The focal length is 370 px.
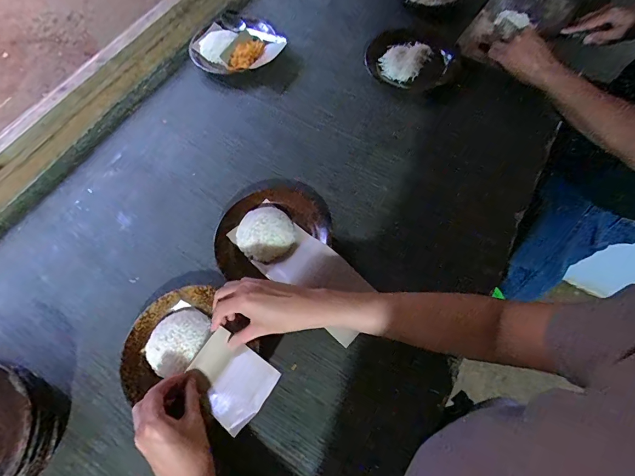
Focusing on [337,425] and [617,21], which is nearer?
[337,425]

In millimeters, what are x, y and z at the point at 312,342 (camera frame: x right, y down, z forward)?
(-7, 151, 543)

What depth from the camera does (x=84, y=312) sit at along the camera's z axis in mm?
588

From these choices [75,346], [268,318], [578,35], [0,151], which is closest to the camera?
[268,318]

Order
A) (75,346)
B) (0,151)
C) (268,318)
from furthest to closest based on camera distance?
1. (0,151)
2. (75,346)
3. (268,318)

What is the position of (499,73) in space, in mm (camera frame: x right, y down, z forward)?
(363, -328, 747)

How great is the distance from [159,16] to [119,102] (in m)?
0.21

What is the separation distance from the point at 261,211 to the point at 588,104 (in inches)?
21.86

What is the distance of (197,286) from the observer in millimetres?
567

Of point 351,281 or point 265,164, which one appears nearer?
point 351,281

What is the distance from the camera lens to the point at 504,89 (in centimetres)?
75.7

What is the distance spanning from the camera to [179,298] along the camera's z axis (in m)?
0.56

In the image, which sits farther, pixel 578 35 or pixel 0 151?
pixel 578 35

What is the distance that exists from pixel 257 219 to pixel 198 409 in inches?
11.03

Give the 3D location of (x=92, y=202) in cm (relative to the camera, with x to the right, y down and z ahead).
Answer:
(-40.8, -6.4, 67.8)

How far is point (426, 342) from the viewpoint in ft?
1.58

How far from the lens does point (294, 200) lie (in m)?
0.63

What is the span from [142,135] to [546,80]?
2.561 feet

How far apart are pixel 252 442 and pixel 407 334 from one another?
246 millimetres

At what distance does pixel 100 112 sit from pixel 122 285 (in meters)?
0.37

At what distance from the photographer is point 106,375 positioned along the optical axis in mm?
541

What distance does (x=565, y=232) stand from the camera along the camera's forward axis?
86.6cm

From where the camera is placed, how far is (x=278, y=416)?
1.652 feet
